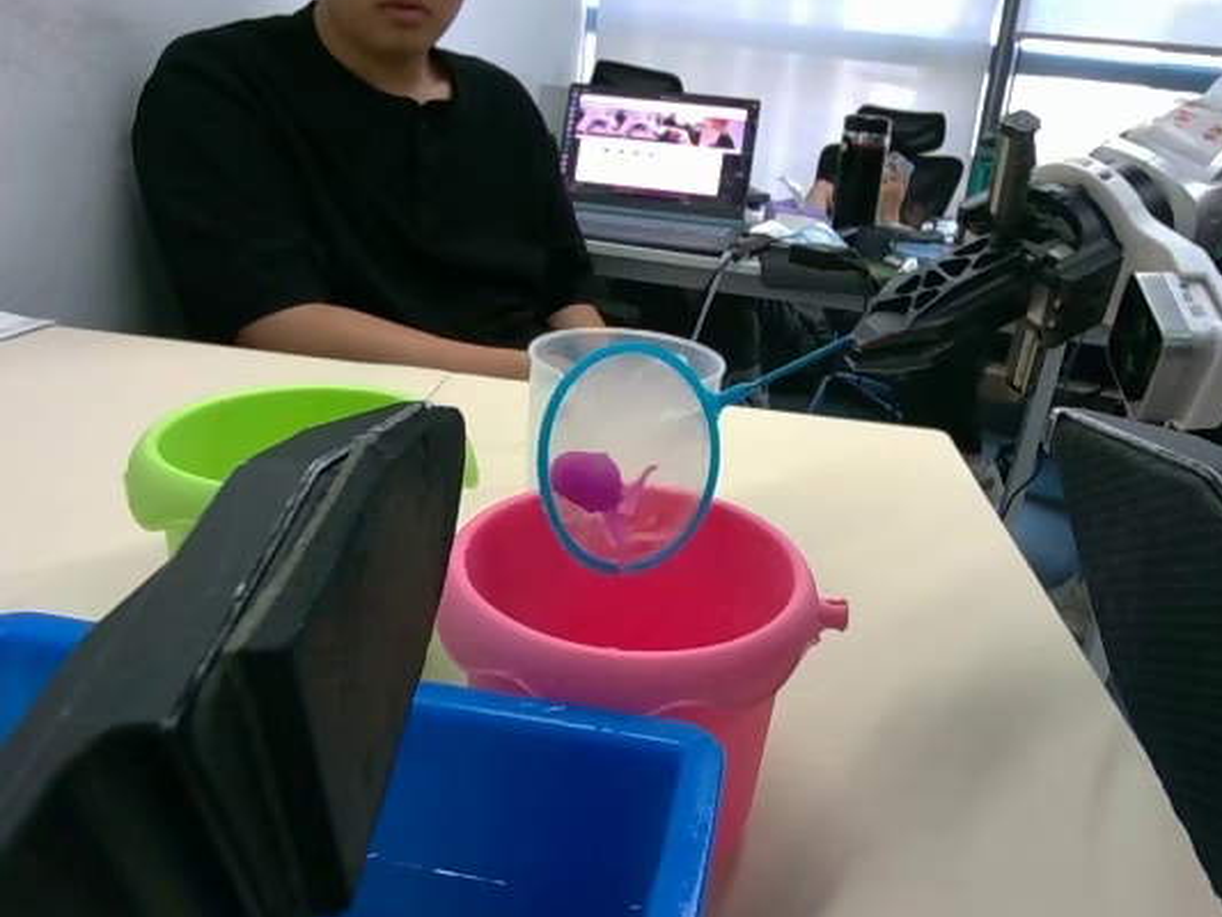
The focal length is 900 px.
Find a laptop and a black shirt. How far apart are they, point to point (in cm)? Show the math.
Laptop: pixel (652, 154), depth: about 147.5 cm
Black shirt: pixel (345, 179), depth: about 93.9 cm
Gap across the image: about 32.3 cm
Depth gap = 147.5 - 93.9 = 53.6 cm
Distance = sqrt(gap across the image^2 + depth gap^2) = sqrt(32.3^2 + 53.6^2) = 62.6 cm
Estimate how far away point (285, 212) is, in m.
0.899
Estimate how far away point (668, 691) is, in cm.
24.7
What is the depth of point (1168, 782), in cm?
7.8
